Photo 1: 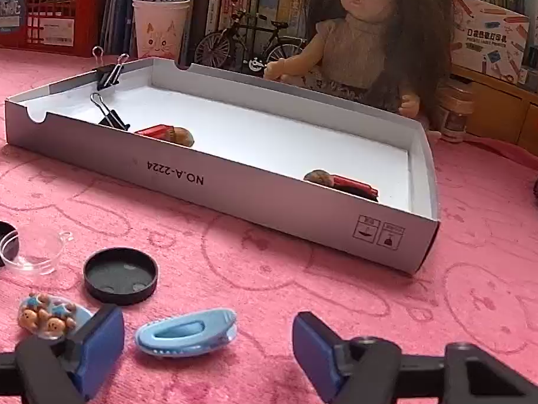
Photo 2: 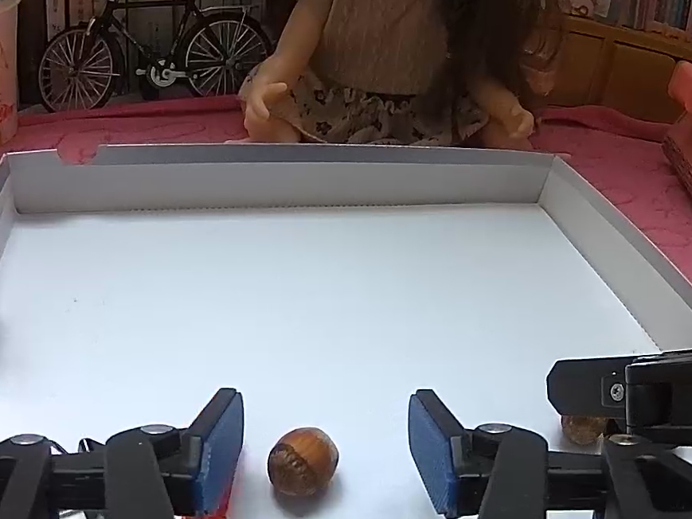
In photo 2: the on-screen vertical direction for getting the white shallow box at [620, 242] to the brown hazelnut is down
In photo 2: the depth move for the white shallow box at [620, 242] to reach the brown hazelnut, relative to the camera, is closer
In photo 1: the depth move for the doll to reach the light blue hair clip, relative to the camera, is closer
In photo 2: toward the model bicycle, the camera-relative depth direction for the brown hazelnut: farther
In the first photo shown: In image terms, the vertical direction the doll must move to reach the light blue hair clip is down.
